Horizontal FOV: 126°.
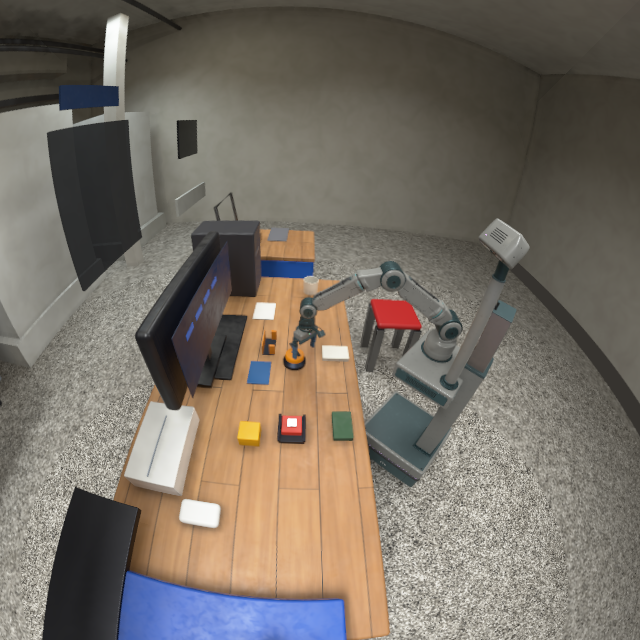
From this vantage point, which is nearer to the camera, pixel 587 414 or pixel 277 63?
pixel 587 414

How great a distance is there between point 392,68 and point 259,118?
243.0 cm

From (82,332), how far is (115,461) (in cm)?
171.1

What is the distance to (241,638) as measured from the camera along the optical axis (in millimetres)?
404

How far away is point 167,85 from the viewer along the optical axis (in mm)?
3407

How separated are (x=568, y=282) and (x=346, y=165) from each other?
4360 mm

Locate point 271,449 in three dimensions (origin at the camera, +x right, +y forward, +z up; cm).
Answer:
(-18.2, 101.1, -48.7)

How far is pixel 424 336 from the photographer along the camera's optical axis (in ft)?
4.604

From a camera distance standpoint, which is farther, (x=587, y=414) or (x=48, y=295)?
(x=48, y=295)

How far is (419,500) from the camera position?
4.980 feet

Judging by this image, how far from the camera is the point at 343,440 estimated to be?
1060 millimetres

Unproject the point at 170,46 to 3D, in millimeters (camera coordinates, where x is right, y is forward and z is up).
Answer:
(-2571, 2932, 4704)

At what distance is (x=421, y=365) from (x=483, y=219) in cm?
544.7

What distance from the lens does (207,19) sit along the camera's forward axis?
2716mm

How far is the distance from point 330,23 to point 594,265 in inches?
223.23

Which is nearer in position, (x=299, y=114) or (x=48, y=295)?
(x=48, y=295)

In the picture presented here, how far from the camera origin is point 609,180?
241.7 cm

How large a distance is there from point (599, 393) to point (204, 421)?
12.938ft

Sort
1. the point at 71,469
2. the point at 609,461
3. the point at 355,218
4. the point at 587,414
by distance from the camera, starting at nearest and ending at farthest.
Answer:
the point at 71,469
the point at 609,461
the point at 587,414
the point at 355,218

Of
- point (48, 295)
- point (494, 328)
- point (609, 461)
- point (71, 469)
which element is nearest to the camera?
point (494, 328)

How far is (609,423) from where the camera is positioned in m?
1.868

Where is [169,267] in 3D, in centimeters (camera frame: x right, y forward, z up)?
(-206.6, 359.0, 72.1)

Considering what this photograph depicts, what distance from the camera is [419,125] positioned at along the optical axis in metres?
4.106
